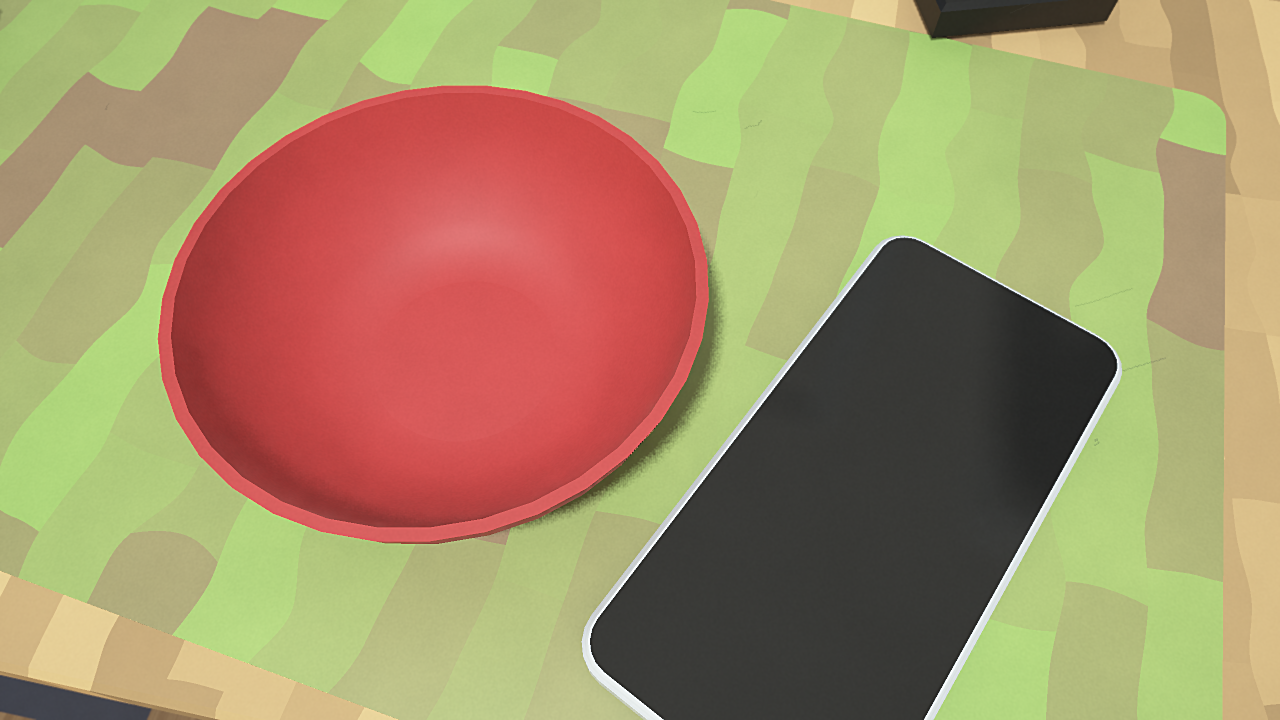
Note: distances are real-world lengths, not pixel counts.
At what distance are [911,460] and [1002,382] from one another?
3.6 cm

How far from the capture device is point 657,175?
230mm

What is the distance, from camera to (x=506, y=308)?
0.26 meters

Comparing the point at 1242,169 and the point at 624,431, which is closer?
the point at 624,431

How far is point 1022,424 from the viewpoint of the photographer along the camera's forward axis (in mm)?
233

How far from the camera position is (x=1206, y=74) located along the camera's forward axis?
310 millimetres

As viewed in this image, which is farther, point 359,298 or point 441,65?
point 441,65

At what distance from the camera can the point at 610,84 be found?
306 millimetres

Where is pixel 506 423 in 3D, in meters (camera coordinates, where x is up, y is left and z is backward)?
(-0.017, 0.036, -0.238)

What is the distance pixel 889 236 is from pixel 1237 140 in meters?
0.13

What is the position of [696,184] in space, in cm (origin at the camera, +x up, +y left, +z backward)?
(5.7, -1.8, -28.4)

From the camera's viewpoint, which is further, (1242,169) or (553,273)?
(1242,169)

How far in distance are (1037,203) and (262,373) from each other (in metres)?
0.24

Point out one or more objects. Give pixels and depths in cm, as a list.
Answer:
- phone [860, 506]: 22.2 cm

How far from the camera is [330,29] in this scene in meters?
0.32

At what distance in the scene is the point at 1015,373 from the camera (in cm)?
24.1

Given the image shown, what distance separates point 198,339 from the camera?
0.708ft

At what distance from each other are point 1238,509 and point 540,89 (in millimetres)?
245
